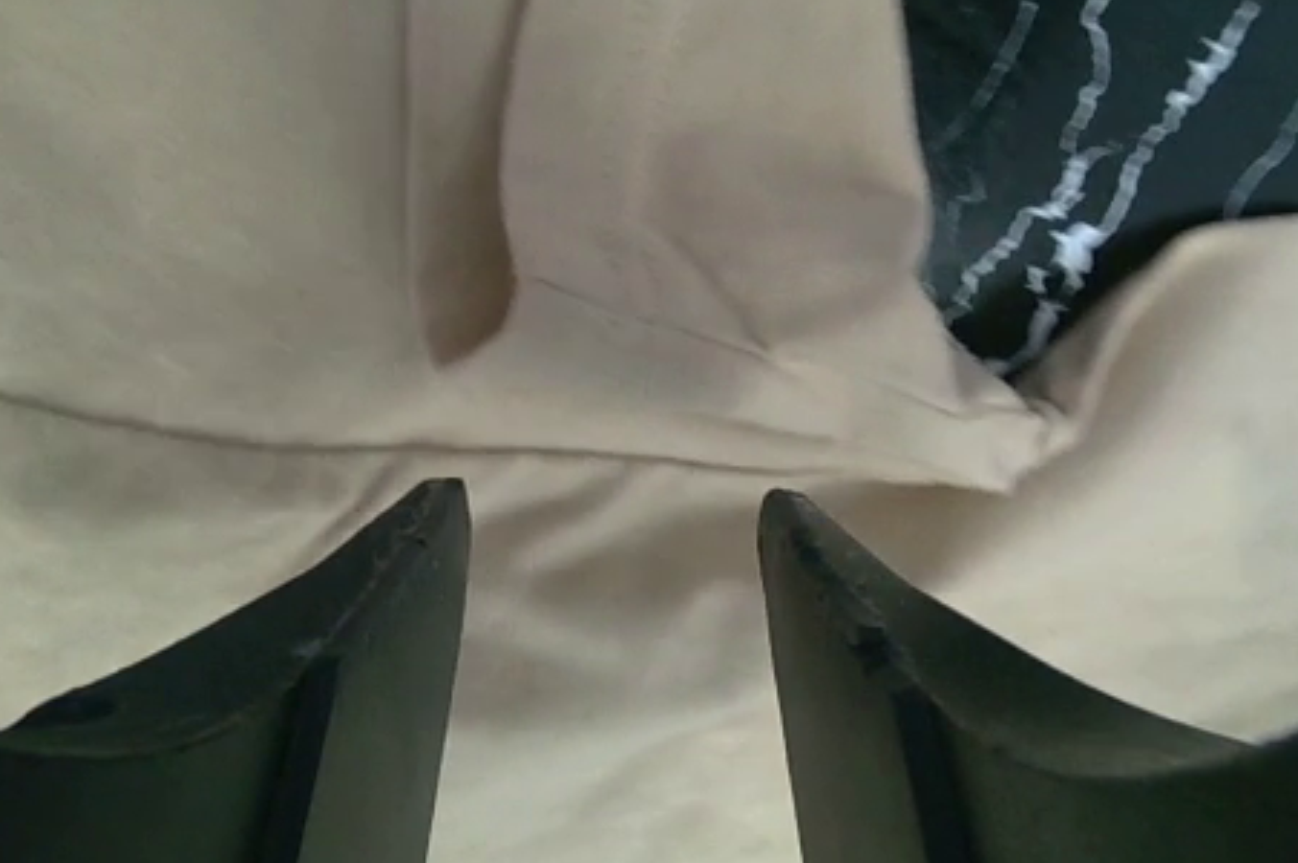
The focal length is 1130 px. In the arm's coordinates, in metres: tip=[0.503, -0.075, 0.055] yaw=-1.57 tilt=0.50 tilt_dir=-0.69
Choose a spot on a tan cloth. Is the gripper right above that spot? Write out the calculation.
Tan cloth: pixel (274, 96)
Where the gripper would land: (550, 408)
Error right in the image ≈ -0.035 m
Error up in the image ≈ 0.050 m
Image right, in the arm's axes = (cos(yaw), sin(yaw)) = (cos(-1.57), sin(-1.57)) = (0.001, -1.000)
Image up, in the arm's axes = (-sin(yaw), cos(yaw)) = (1.000, 0.001)
Move = error right * image right + error up * image up = -0.035 * (0.001, -1.000) + 0.050 * (1.000, 0.001) = (0.050, 0.035) m
New position = tip + move = (0.503, -0.075) + (0.050, 0.035) = (0.553, -0.040) m
Distance to move = sqrt(0.050^2 + 0.035^2) = 0.061 m
Lined up (within 0.02 m)? 0.061 >= 0.02, so no
